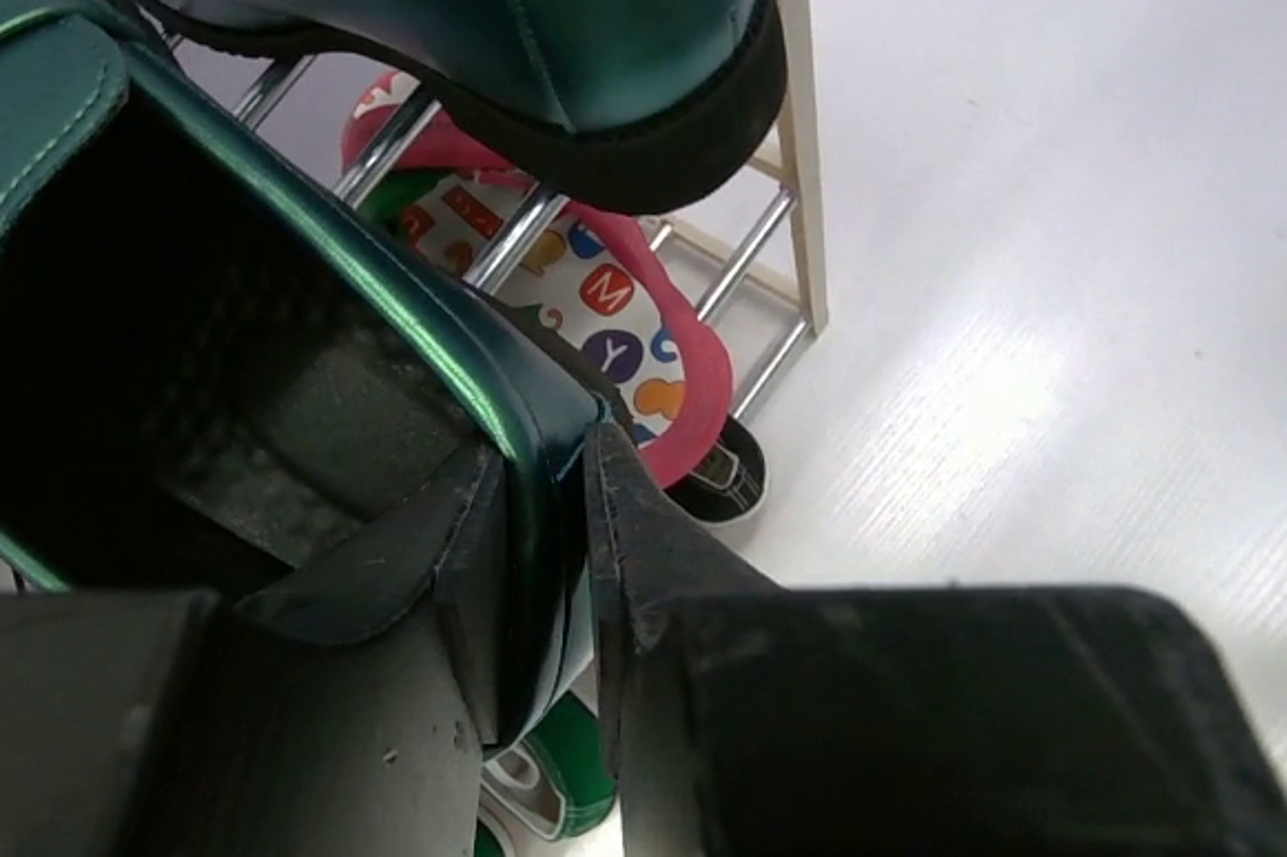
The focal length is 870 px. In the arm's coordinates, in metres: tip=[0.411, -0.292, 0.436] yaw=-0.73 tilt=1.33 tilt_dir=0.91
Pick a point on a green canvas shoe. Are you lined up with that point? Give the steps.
Green canvas shoe: pixel (162, 368)
Going straight down, the gripper lands at: (550, 432)
Gap right in the picture ~ -0.090 m
Gap up in the picture ~ 0.024 m
Picture right, in the arm's axes = (cos(yaw), sin(yaw)) = (cos(-0.73), sin(-0.73)) = (0.745, -0.667)
Picture up, in the arm's axes = (-sin(yaw), cos(yaw)) = (0.667, 0.745)
Move = gap right * picture right + gap up * picture up = -0.090 * (0.745, -0.667) + 0.024 * (0.667, 0.745) = (-0.051, 0.078) m
New position = tip + move = (0.411, -0.292) + (-0.051, 0.078) = (0.360, -0.214) m
Distance to move = sqrt((-0.051)**2 + 0.078**2) = 0.093 m
Lined up (within 0.02 m)? 0.093 >= 0.02, so no
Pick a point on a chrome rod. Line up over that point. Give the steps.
Chrome rod: pixel (541, 204)
Going straight down, the gripper lands at: (550, 432)
Gap right in the picture ~ -0.022 m
Gap up in the picture ~ 0.086 m
Picture right, in the arm's axes = (cos(yaw), sin(yaw)) = (cos(-0.73), sin(-0.73)) = (0.745, -0.667)
Picture up, in the arm's axes = (-sin(yaw), cos(yaw)) = (0.667, 0.745)
Move = gap right * picture right + gap up * picture up = -0.022 * (0.745, -0.667) + 0.086 * (0.667, 0.745) = (0.041, 0.079) m
New position = tip + move = (0.411, -0.292) + (0.041, 0.079) = (0.452, -0.213) m
Distance to move = sqrt(0.041**2 + 0.079**2) = 0.089 m
Already lined up (within 0.02 m)? 0.089 >= 0.02, so no
